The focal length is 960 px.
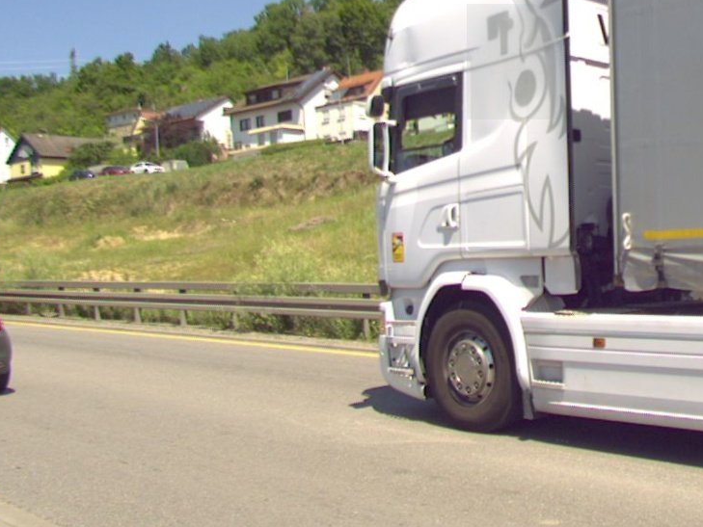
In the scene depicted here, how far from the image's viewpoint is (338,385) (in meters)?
11.1

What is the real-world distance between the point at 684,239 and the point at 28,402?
696 cm

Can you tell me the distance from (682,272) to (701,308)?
18.6 inches

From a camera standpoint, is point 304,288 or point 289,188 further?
point 289,188

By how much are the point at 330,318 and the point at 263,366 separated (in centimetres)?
266

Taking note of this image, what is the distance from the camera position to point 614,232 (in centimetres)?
645

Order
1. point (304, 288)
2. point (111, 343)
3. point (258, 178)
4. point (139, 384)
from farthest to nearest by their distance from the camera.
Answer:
point (258, 178) → point (111, 343) → point (304, 288) → point (139, 384)

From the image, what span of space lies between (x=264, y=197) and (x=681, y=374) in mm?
72617

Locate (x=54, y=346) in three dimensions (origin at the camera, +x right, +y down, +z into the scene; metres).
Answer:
(-2.80, 0.78, 10.24)

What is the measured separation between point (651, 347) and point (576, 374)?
71 cm

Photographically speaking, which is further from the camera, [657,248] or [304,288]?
[304,288]

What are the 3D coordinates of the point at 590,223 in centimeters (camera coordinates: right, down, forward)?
(167, -28, 661)

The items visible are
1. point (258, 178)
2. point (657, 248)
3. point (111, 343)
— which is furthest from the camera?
point (258, 178)

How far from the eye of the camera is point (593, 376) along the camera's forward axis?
21.4 feet

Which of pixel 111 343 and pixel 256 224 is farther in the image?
pixel 256 224

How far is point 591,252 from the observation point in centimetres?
664

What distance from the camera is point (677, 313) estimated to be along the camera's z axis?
632cm

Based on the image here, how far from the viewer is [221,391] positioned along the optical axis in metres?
11.0

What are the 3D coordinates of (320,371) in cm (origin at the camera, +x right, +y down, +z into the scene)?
(-34, 131, 1247)

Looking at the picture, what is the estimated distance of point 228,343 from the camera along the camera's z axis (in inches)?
675

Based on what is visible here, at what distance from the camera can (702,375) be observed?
5.83m

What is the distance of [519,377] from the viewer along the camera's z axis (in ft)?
23.3

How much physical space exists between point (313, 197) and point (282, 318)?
55.9m
